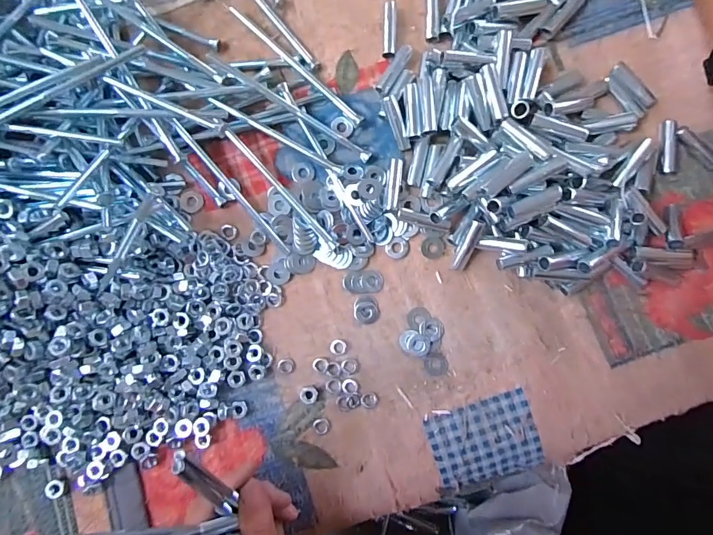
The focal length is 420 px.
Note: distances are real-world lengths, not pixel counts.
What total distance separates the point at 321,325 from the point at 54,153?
23.7cm

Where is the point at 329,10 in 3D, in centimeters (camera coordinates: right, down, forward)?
(-2.3, -21.9, 35.4)

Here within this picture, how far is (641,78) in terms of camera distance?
13.64 inches

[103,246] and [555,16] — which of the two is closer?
[103,246]

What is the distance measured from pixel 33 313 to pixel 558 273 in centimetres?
38.9

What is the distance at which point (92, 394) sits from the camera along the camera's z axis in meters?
0.320

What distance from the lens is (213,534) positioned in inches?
10.35

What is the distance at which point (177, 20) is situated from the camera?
354 mm

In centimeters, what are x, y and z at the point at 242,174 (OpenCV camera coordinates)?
(-9.5, -7.8, 34.6)

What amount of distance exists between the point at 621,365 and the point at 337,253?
247mm

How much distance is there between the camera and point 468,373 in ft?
1.103

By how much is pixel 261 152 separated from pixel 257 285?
11.0 centimetres

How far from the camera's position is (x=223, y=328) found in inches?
13.16

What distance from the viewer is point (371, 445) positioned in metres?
0.333

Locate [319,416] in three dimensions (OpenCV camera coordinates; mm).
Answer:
(-30, 121, 337)

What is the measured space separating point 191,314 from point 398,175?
19.8 cm

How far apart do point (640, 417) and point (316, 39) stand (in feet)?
1.340

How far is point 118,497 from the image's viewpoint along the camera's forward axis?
1.069ft

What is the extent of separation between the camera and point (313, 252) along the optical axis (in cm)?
34.7
